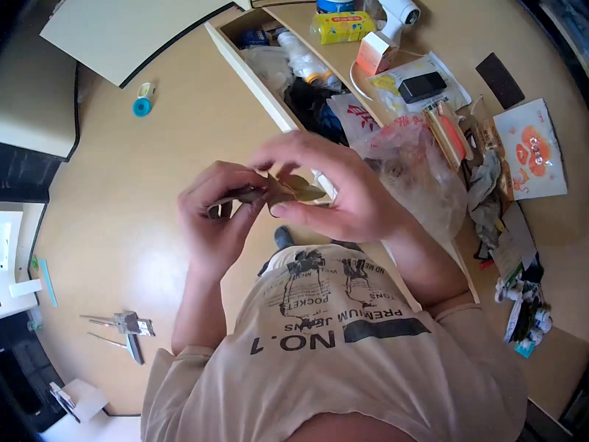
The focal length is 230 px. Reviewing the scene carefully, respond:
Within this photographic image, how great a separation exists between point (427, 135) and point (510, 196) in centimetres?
28.4

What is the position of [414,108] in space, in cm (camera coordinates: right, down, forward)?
(30.5, -28.8, 47.0)

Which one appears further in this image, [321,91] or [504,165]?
[321,91]

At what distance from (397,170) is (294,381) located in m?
0.486

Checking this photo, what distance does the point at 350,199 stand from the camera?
0.183 metres

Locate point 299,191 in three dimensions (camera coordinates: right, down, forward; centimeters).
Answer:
(0.5, -2.6, 20.3)

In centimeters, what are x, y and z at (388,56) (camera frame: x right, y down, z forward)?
(21.9, -39.0, 39.9)

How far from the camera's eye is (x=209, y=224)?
0.645 feet

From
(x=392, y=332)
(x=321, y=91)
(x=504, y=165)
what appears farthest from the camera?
(x=321, y=91)

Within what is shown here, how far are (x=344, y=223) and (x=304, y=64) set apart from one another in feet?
1.947

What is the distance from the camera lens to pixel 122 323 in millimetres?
1478

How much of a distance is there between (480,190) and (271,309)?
0.555 m

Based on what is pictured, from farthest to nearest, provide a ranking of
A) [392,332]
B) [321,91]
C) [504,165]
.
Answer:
[321,91] > [504,165] > [392,332]

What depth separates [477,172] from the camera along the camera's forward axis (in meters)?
0.445

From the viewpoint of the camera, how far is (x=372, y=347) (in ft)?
0.671

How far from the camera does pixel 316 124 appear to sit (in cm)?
64.1

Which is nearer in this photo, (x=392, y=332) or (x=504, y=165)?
(x=392, y=332)

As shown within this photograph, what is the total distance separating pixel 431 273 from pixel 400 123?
33.0 cm

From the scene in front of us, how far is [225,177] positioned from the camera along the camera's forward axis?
192mm

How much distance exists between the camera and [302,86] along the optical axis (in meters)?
0.605

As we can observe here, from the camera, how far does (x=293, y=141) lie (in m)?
0.165

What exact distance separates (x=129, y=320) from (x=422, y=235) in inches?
87.28
